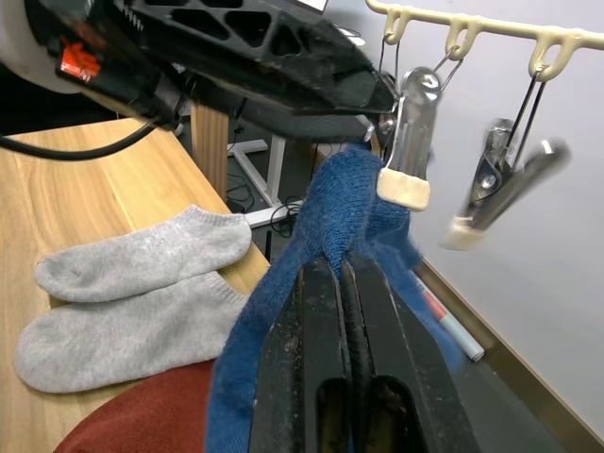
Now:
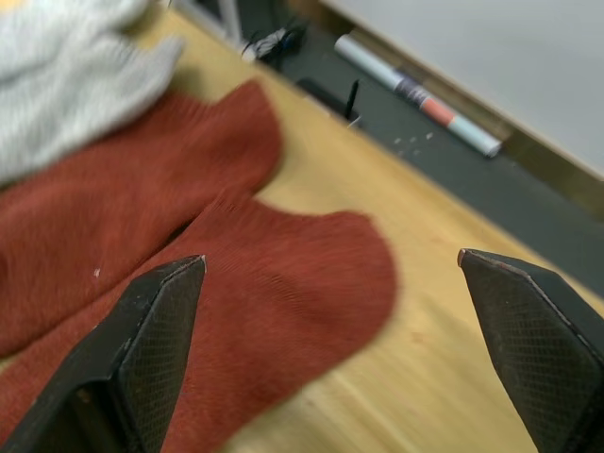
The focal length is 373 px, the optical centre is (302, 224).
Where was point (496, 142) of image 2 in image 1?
[480, 349]
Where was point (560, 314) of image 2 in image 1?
on the gripper
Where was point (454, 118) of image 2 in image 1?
[446, 315]
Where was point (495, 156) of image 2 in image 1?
[479, 361]
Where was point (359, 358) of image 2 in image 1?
out of view
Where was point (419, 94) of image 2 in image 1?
[417, 285]
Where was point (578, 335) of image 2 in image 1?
on the gripper
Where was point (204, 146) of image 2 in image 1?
hidden
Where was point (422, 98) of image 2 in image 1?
[419, 289]
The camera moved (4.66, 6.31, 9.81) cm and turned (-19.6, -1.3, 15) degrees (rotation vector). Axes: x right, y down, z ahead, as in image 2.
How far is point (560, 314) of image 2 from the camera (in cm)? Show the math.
In image 1: it moves with the camera, so can't triangulate
Estimated depth ≈ 6.5 cm
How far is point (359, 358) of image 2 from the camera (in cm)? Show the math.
In image 1: out of view, so can't triangulate
Estimated depth ≈ 16.8 cm
